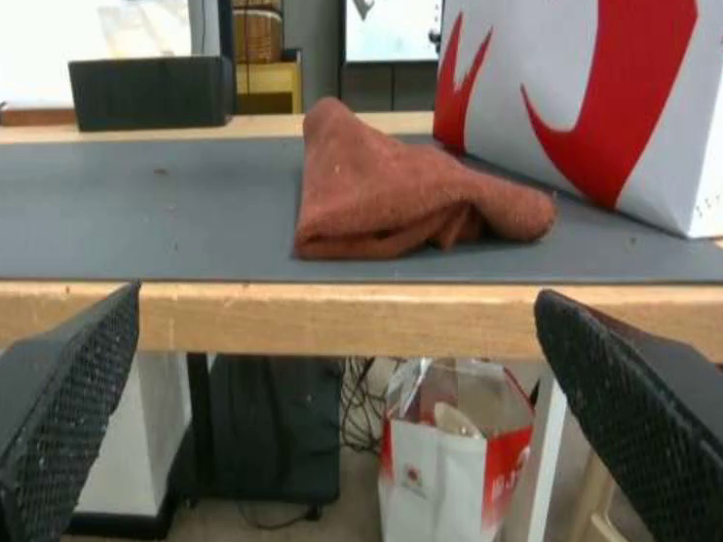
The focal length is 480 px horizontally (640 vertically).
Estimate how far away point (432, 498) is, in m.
1.033
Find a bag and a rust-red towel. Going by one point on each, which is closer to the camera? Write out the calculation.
Bag: at (458, 416), depth ~ 106.4 cm
Rust-red towel: at (383, 197), depth ~ 23.5 cm
Compare the depths: 23.5 < 106.4
Closer to the camera: rust-red towel
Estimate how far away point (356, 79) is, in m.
2.759
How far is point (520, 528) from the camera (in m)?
1.038
